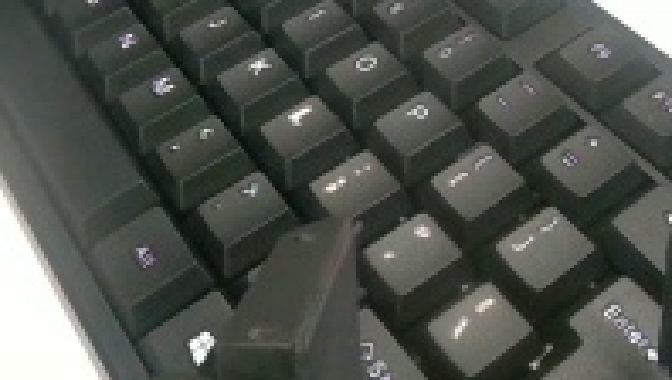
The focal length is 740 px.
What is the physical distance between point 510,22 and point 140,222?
89mm

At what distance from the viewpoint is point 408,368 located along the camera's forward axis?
0.119 meters

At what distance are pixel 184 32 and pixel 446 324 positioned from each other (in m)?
0.095

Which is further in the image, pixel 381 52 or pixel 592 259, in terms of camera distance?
pixel 381 52

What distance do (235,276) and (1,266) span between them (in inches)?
2.47

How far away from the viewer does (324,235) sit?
3.72 inches

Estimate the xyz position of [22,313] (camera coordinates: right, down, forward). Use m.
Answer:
(-0.064, 0.026, 0.163)

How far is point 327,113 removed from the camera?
0.154 m

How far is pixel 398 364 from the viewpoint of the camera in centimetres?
12.0

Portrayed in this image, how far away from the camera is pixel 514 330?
11.9 cm

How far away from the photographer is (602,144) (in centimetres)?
13.7

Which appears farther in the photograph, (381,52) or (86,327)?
(381,52)

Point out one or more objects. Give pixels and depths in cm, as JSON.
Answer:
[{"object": "keyboard", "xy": [239, 32], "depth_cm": 17.4}]

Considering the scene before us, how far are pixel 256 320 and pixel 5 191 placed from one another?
0.420 ft

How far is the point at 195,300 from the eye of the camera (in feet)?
0.447

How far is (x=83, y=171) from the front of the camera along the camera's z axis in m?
0.159

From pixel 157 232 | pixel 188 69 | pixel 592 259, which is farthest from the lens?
pixel 188 69

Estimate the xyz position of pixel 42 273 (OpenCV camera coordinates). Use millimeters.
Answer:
(-62, 18, 168)
